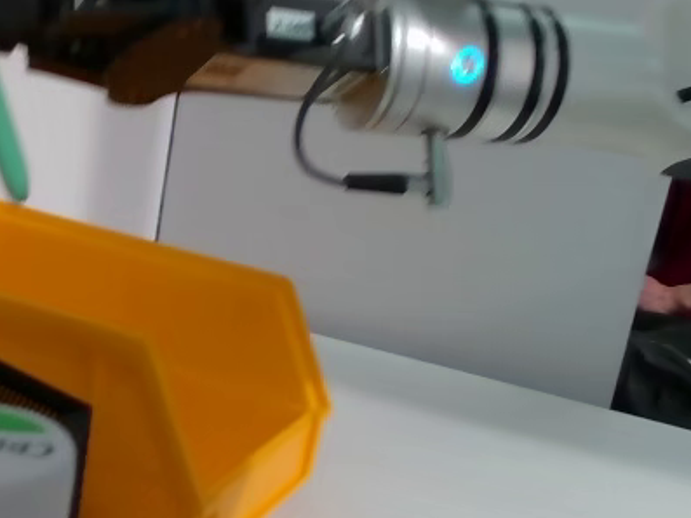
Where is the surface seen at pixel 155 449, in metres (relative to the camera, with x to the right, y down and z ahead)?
(-0.075, 0.076, 0.421)

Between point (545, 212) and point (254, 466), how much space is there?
1.406ft

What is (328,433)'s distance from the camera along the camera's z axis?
0.666 metres

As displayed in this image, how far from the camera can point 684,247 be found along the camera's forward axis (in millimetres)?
2190

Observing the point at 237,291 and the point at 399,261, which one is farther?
the point at 399,261

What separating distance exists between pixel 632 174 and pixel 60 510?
68.5 cm

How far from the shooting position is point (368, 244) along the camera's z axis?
854mm

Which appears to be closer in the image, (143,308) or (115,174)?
(143,308)

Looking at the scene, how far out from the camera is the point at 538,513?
0.605m

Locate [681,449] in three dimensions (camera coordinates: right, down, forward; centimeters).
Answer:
(23.8, 13.6, 75.0)

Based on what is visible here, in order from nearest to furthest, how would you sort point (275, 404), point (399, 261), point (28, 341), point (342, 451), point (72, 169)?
point (28, 341) < point (275, 404) < point (342, 451) < point (72, 169) < point (399, 261)

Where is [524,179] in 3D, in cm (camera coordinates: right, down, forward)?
(13.7, -6.1, 81.4)

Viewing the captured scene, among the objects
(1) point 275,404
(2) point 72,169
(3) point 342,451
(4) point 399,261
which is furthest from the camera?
(4) point 399,261

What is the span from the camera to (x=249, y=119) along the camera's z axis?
85.5cm

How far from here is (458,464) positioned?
653 millimetres

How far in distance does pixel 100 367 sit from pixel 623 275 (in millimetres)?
504

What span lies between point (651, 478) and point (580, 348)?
16.2cm

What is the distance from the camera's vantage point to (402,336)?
33.98 inches

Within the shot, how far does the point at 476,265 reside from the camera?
83.7 cm

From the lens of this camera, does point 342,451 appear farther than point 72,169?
No

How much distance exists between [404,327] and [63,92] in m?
0.325

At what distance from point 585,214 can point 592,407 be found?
148 mm

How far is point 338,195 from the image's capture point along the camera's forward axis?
85.2 cm
